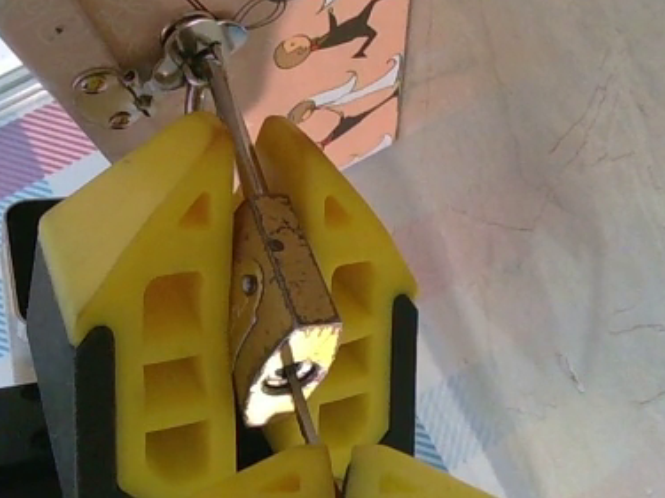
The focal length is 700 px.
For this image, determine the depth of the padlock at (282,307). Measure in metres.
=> Looks like 0.102 metres.
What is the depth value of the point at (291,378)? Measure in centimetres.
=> About 10.9 centimetres.
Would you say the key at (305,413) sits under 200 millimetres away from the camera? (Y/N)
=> Y
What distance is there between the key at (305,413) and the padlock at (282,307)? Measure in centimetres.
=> Roughly 2.3 centimetres.
